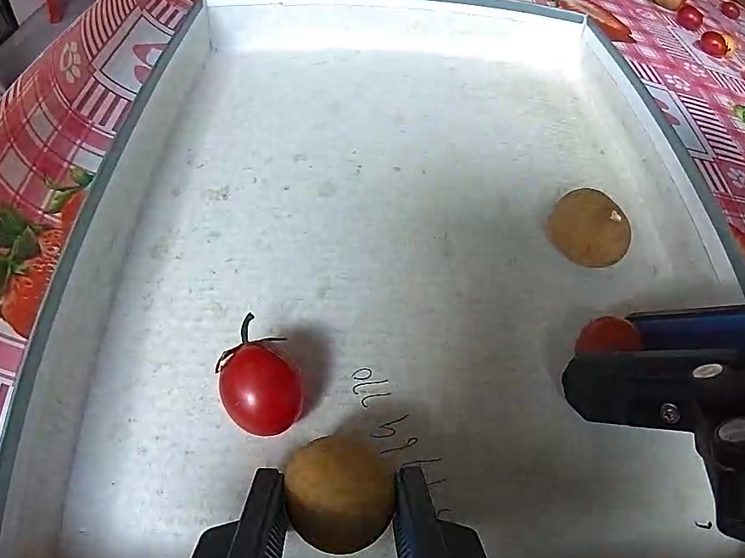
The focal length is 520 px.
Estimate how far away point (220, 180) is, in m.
0.19
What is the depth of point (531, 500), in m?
0.13
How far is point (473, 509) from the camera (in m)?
0.13
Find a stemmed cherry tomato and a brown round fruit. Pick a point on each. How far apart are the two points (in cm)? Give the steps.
Stemmed cherry tomato: pixel (260, 391), depth ≈ 12.5 cm
Brown round fruit: pixel (339, 505), depth ≈ 10.6 cm
Offset in the image plane ≈ 2.9 cm
Depth offset = 12.5 − 10.6 = 1.9 cm
Total distance = √(offset in the image plane² + depth offset²) = √(2.9² + 1.9²) = 3.5 cm
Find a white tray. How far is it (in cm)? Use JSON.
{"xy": [98, 245], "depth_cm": 15.1}
